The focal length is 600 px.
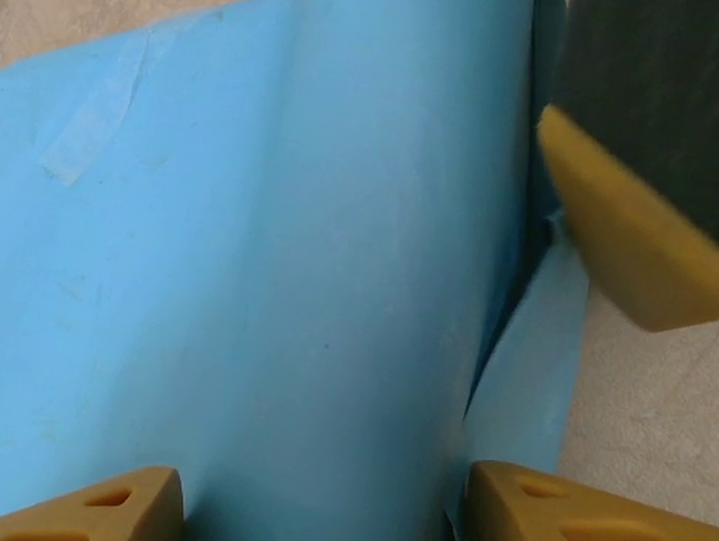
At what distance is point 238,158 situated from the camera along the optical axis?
0.388 feet

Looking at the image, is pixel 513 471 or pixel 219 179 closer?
pixel 513 471

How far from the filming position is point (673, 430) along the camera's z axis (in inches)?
5.11

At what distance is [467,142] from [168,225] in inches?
2.44

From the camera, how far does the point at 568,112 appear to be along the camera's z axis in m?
0.08

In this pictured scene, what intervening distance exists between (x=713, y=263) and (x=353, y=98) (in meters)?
0.06

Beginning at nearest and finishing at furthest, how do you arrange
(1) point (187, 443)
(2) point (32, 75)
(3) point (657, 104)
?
1. (3) point (657, 104)
2. (1) point (187, 443)
3. (2) point (32, 75)

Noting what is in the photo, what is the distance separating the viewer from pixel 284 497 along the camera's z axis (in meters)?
0.08

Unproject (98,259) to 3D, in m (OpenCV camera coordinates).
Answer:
(-0.056, -0.002, 0.124)

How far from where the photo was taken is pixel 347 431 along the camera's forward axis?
0.08m

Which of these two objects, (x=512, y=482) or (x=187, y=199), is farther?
(x=187, y=199)

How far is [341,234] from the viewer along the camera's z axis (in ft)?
0.30

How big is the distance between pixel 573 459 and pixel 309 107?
0.10 m

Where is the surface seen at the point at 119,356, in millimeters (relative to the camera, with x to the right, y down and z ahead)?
(-47, 17, 112)

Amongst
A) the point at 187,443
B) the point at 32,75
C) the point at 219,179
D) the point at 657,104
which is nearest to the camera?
the point at 657,104

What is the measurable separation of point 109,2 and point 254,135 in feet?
0.80

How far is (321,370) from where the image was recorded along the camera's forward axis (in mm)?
85

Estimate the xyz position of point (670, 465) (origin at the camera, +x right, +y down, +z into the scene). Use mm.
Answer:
(65, 41, 128)

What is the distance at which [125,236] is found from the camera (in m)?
0.12

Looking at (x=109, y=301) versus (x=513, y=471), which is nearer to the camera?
(x=513, y=471)

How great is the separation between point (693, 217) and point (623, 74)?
0.73 inches

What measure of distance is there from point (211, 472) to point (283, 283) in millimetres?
31

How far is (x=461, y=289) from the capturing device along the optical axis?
92 mm
